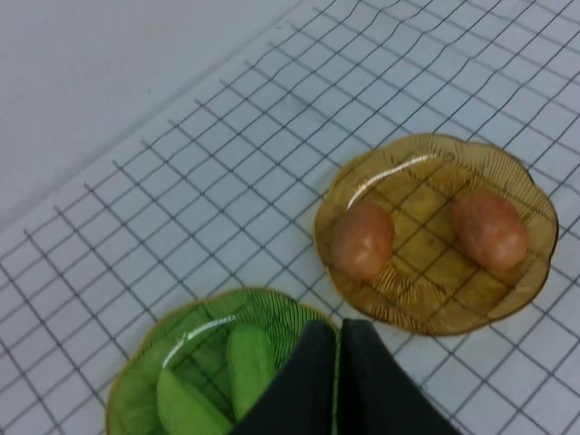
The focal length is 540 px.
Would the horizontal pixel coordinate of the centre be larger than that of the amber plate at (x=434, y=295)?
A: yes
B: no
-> B
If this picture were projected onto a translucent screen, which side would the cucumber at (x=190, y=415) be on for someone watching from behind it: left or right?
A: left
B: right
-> B
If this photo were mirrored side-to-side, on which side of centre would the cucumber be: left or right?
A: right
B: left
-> A
